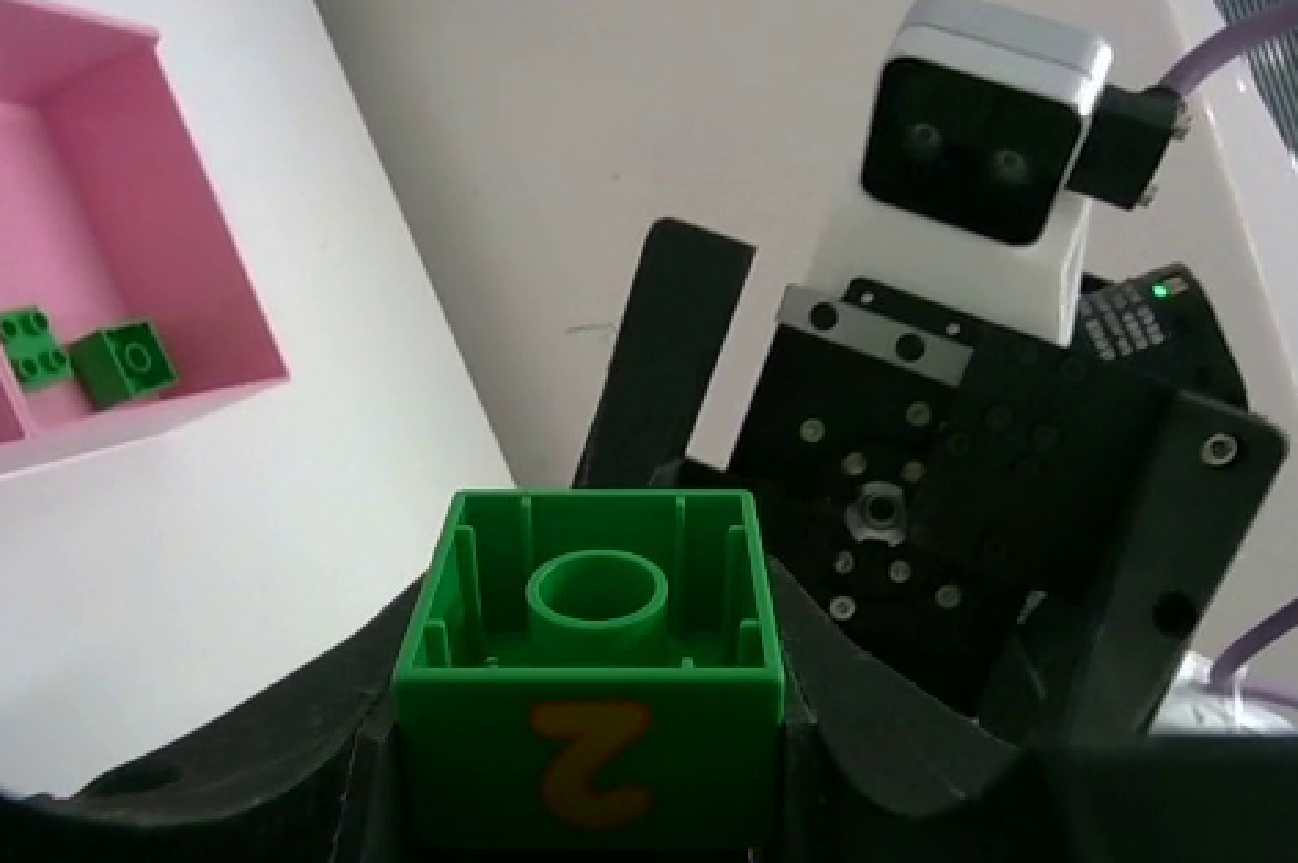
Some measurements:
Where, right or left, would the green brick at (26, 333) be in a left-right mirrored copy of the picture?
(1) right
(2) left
(1) right
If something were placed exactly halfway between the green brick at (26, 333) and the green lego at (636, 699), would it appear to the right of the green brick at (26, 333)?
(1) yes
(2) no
(1) yes
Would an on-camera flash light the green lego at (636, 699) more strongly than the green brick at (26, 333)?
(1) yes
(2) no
(1) yes
